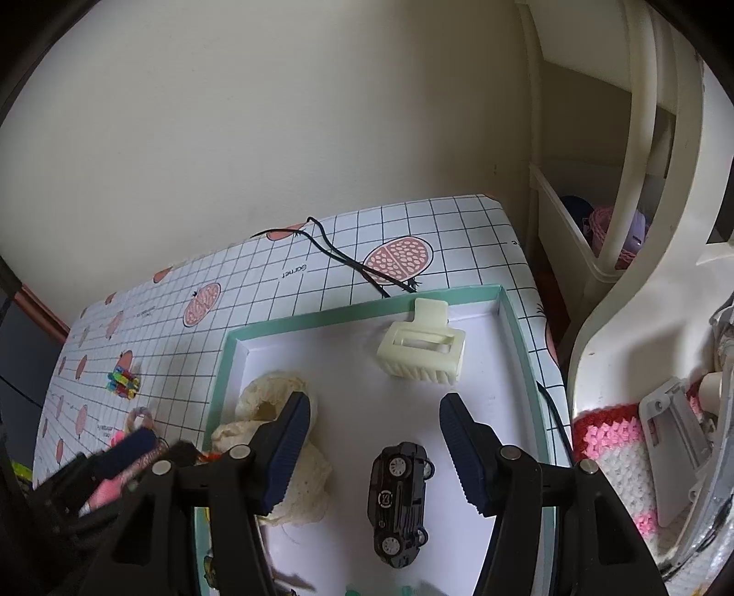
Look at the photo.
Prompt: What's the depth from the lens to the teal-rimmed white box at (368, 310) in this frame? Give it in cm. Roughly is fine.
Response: 21

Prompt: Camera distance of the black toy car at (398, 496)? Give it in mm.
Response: 124

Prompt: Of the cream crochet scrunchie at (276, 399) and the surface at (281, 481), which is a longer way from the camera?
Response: cream crochet scrunchie at (276, 399)

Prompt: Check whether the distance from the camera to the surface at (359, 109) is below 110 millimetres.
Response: no

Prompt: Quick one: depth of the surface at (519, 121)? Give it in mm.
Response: 257

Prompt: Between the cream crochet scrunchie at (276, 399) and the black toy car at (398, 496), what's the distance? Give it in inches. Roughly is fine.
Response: 4

